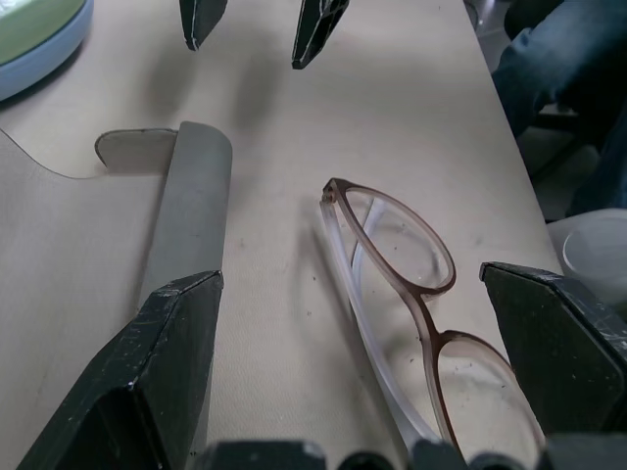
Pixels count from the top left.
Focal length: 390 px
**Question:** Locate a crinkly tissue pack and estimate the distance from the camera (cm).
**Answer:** not in view

